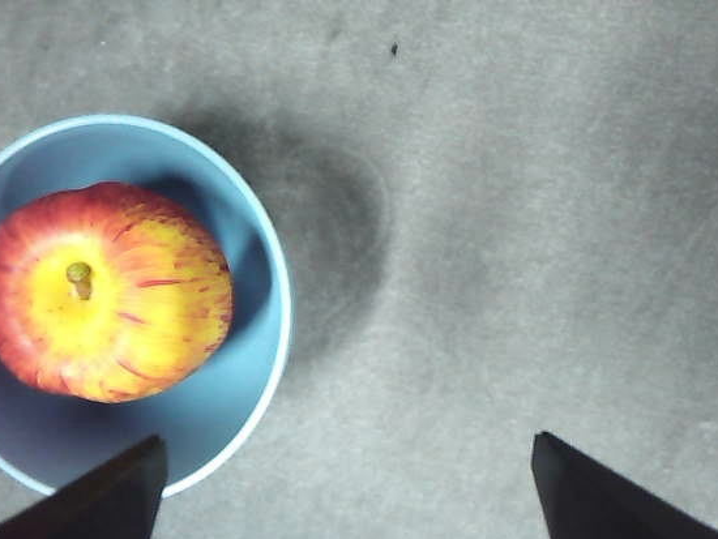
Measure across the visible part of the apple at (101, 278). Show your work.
Physical size ≈ 6.6 cm
Edge pixels: (83, 190), (127, 400)
Size in the image = √((127 - 83)² + (400 - 190)²) = 215 px
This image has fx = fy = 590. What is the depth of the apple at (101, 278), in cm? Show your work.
Distance = focal length × physical size / size in the image = 590 × 6.6 / 215 = 18.1 cm
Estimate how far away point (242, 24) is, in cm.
23.2
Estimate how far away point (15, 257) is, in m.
0.18
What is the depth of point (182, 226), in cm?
18.8
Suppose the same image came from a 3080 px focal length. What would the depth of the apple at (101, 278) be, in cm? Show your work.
Distance = focal length × physical size / size in the image = 3080 × 6.6 / 215 = 94.5 cm
